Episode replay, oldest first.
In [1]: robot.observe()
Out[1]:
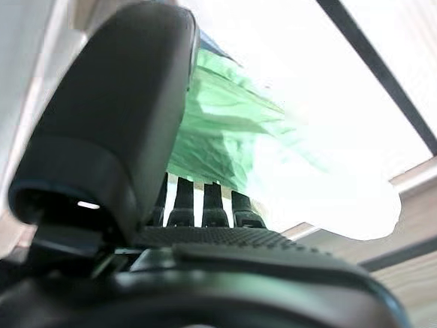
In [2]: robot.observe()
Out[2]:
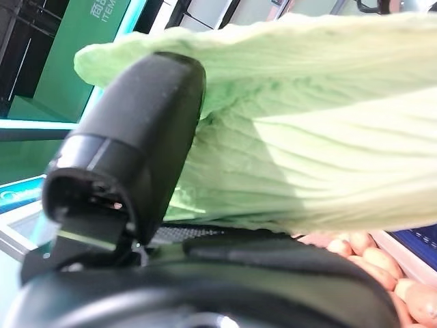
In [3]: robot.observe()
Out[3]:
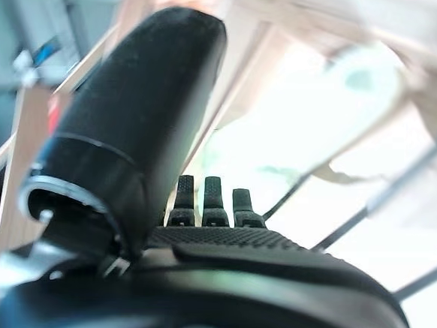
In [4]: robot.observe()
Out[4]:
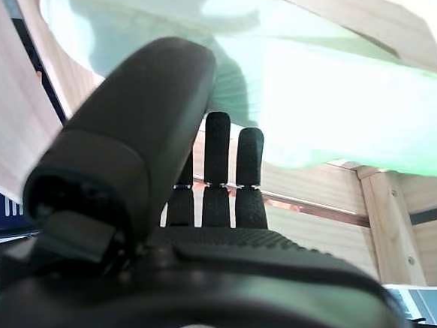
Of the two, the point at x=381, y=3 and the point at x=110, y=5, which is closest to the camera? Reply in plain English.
Comparing the point at x=381, y=3 with the point at x=110, y=5, the nearer to the camera is the point at x=110, y=5.
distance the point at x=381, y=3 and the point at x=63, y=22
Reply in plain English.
As the crow flies, the point at x=381, y=3 to the point at x=63, y=22 is 19.1 centimeters.
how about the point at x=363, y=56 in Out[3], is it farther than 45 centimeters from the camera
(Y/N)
N
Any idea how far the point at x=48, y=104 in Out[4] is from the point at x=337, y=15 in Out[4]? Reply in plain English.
Measured point to point, the point at x=48, y=104 in Out[4] and the point at x=337, y=15 in Out[4] are 19.9 centimeters apart.
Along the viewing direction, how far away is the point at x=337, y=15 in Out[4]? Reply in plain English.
The camera is separated from the point at x=337, y=15 in Out[4] by 15.6 centimeters.
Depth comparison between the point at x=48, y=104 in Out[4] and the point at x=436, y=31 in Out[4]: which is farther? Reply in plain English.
Comparing the point at x=436, y=31 in Out[4] and the point at x=48, y=104 in Out[4], the more distant object is the point at x=436, y=31 in Out[4].
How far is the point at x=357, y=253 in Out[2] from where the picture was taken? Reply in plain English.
Measured from the camera, the point at x=357, y=253 in Out[2] is 52.4 centimeters away.
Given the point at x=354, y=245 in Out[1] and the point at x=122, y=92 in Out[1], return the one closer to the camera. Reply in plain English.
Checking the point at x=354, y=245 in Out[1] against the point at x=122, y=92 in Out[1], the one with less depth is the point at x=122, y=92 in Out[1].
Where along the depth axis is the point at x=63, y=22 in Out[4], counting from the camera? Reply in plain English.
Seen from the camera, the point at x=63, y=22 in Out[4] lies at a depth of 11.2 centimeters.
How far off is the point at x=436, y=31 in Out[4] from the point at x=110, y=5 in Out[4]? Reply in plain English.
The straight-line distance between the point at x=110, y=5 in Out[4] and the point at x=436, y=31 in Out[4] is 20.9 centimeters.
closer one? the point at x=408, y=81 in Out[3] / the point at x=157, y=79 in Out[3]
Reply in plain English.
Of the point at x=408, y=81 in Out[3] and the point at x=157, y=79 in Out[3], the shallower in depth is the point at x=157, y=79 in Out[3].
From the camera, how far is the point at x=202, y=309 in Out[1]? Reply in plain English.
Looking through the camera, the point at x=202, y=309 in Out[1] is about 4.4 centimeters away.
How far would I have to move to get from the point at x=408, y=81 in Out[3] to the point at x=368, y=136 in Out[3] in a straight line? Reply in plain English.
In the real scene, the point at x=408, y=81 in Out[3] and the point at x=368, y=136 in Out[3] are separated by 6.4 centimeters, point to point.
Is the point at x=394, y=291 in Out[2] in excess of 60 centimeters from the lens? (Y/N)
N
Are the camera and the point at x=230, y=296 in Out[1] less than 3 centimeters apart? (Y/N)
N
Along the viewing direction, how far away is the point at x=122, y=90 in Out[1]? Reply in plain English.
The camera depth at the point at x=122, y=90 in Out[1] is 6.0 centimeters.
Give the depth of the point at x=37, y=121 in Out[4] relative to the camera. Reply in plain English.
From where the picture was taken, the point at x=37, y=121 in Out[4] is about 13.3 centimeters away.
